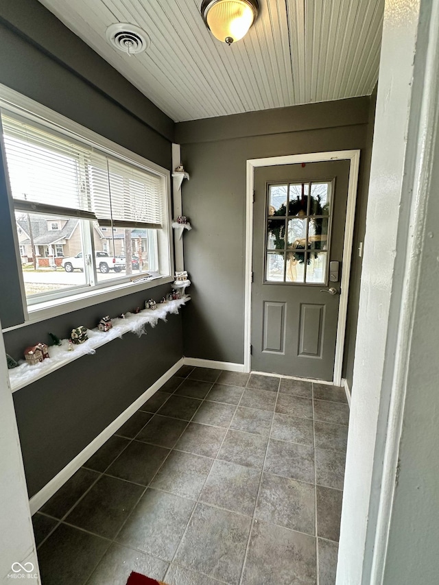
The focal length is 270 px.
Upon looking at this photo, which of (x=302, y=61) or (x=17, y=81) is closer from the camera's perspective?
(x=17, y=81)

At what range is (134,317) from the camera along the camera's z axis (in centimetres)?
217

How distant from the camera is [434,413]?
0.36 m

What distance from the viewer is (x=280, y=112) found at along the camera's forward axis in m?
2.43

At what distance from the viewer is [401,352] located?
1.20ft

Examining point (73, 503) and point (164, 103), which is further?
point (164, 103)

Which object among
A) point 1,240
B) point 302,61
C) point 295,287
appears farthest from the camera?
point 295,287

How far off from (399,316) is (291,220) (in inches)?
93.5

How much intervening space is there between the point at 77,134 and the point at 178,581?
7.67 feet

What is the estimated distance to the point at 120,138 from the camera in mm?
2014

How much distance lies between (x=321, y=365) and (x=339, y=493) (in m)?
1.30

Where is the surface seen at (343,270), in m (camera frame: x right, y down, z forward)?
(1.16, -0.20, 2.51)

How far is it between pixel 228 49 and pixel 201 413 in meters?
2.61

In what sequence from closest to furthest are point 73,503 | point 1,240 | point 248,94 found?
point 1,240 → point 73,503 → point 248,94

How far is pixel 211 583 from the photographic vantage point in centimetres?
114

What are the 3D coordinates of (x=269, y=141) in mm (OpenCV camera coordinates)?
(464, -1409, 2518)

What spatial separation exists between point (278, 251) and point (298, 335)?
0.87 meters

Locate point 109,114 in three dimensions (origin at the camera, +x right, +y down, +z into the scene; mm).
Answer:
(-776, -1257, 1899)

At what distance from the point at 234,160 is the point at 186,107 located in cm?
61

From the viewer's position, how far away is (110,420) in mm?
2025

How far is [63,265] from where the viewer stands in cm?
169

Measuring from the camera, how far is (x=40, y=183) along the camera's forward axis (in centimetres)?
147

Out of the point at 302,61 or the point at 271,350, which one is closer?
the point at 302,61
